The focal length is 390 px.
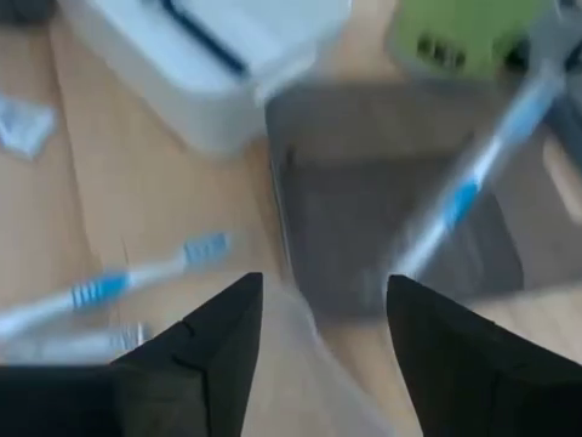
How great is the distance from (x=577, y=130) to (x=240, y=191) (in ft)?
1.005

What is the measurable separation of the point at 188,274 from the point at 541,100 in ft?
0.841

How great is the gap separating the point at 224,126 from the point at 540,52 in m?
0.298

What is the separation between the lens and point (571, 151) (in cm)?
33.5

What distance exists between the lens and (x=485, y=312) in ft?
0.878

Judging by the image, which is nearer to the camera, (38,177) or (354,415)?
(354,415)

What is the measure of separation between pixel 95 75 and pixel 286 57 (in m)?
0.168

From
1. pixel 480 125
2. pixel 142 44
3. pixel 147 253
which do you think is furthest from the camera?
pixel 480 125

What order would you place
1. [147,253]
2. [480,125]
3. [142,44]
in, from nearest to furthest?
[142,44], [147,253], [480,125]

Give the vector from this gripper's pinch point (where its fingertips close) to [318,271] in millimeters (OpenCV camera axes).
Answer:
(6, 17, 156)

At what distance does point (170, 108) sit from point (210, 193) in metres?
0.065

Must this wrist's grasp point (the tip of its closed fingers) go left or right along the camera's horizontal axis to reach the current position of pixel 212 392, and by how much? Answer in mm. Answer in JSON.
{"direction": "left", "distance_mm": 25}

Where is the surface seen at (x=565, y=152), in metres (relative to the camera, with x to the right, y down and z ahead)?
(0.238, -0.057, 0.334)

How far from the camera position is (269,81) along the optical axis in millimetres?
233

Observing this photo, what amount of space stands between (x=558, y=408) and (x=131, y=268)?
244 millimetres

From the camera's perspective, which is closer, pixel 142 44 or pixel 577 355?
pixel 142 44

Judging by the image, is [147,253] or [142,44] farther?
[147,253]

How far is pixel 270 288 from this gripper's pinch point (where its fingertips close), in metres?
0.153

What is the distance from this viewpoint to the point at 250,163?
0.292 metres

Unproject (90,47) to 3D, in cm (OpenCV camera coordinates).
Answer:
(-16.2, -13.8, 31.8)

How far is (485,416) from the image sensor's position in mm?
60

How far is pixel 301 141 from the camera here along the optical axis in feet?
0.915

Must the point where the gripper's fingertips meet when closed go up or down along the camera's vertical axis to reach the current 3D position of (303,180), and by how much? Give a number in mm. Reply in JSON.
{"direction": "up", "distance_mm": 47}

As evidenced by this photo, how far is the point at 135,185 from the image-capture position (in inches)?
10.78

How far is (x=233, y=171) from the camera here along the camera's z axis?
0.288 meters

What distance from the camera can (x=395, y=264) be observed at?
0.260 meters

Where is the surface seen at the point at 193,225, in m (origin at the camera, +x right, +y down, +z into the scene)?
(-0.066, 0.004, 0.267)
